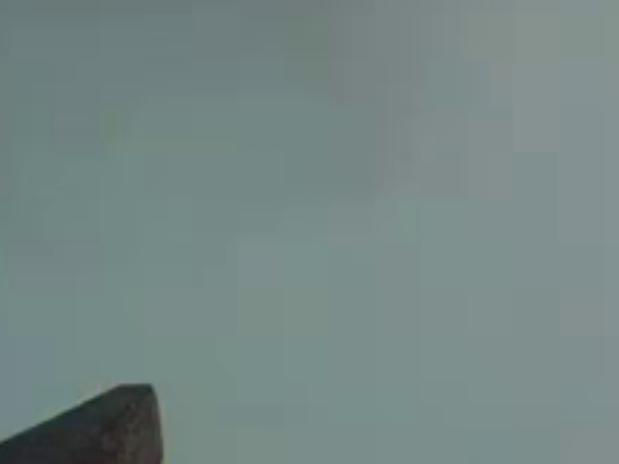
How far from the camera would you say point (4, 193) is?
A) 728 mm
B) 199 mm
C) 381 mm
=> B
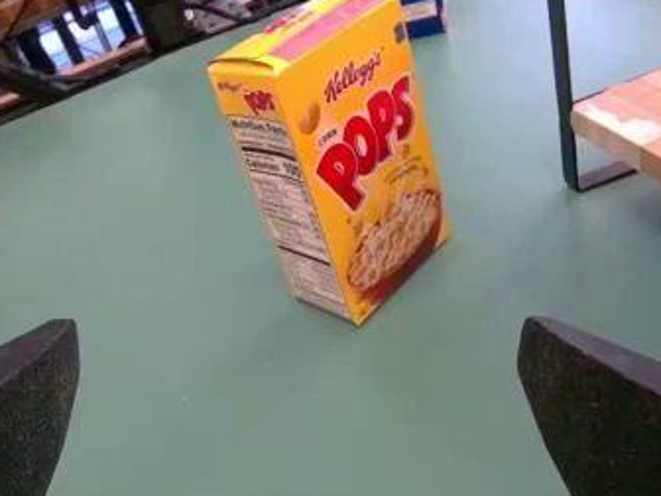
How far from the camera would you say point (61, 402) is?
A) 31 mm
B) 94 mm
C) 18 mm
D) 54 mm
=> B
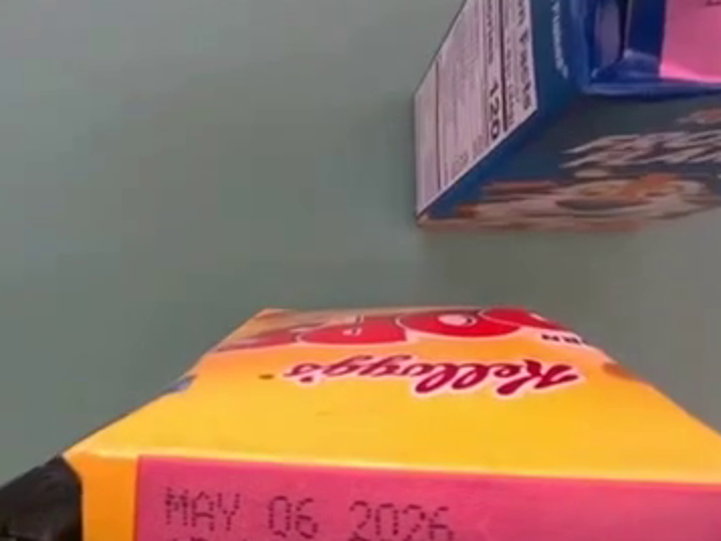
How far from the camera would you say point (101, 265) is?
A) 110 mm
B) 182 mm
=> B
